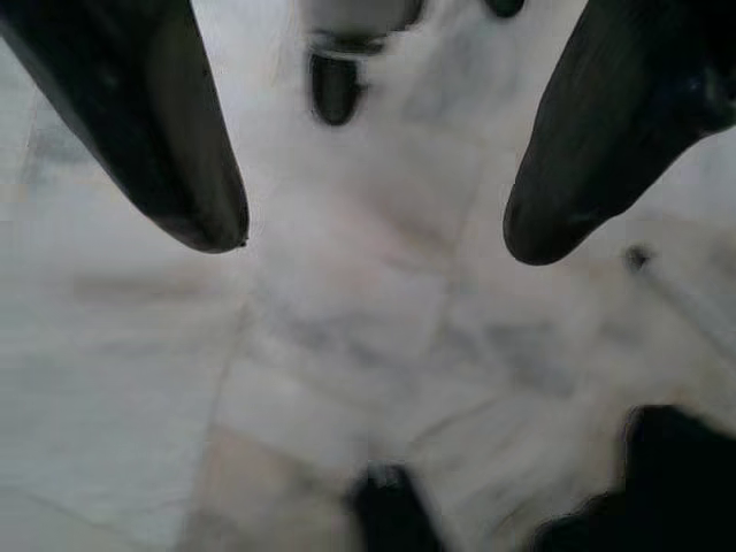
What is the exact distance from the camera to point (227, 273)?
0.656 meters

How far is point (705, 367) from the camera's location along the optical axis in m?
0.840

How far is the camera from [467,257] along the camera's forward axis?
0.657 meters

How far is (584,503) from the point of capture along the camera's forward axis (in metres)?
0.855

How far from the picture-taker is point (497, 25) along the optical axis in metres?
0.646

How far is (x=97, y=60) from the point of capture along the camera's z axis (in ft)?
0.296

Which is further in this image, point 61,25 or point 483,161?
point 483,161

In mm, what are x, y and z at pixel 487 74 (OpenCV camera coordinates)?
(162, -270, 640)

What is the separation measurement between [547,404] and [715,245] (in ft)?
1.328

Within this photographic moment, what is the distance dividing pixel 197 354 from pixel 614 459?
755 mm

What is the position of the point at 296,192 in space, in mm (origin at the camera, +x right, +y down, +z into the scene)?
(-102, -109, 651)

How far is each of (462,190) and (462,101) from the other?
0.398 ft

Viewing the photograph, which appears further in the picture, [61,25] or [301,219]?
[301,219]

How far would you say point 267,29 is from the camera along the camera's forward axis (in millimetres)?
659

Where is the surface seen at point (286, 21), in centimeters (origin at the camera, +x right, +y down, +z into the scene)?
(-11.6, -35.3, 65.8)

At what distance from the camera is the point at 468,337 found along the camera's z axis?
681 millimetres

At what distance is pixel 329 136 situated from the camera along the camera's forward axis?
2.120ft

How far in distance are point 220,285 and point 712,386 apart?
0.873 metres

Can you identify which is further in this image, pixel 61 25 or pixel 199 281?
pixel 199 281

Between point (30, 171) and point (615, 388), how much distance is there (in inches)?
39.53

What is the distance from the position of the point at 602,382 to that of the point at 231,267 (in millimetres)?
666
